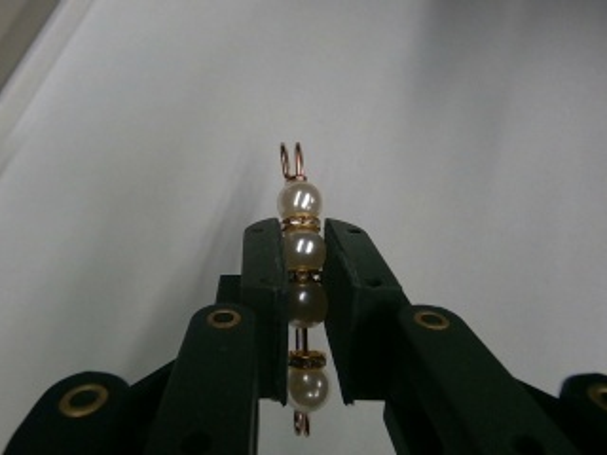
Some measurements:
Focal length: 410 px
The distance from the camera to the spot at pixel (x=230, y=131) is 160 mm.
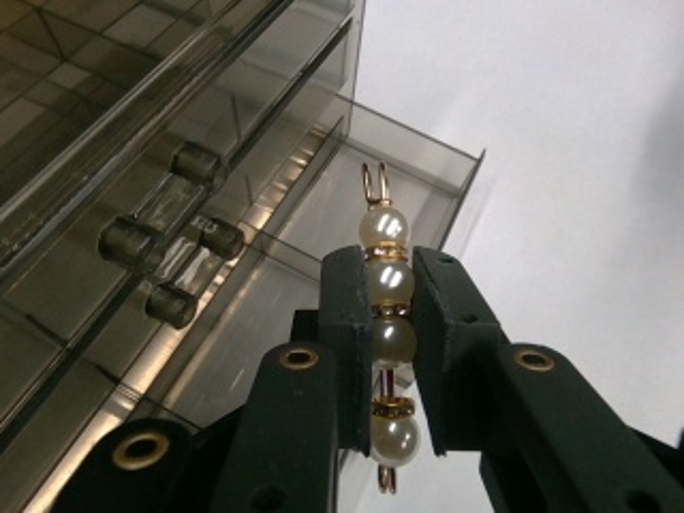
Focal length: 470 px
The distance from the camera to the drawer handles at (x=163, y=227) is 105 mm.
